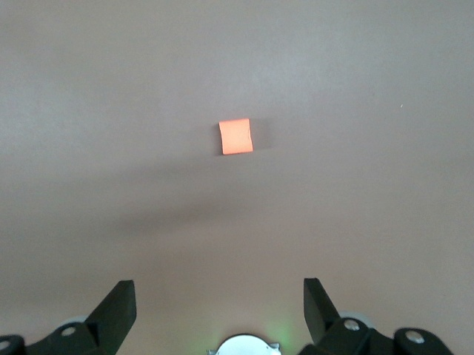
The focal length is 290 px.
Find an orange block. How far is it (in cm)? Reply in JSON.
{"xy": [235, 129], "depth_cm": 57.1}
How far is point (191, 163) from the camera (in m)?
0.628
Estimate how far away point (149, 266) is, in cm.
68.4
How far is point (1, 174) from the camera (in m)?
0.632
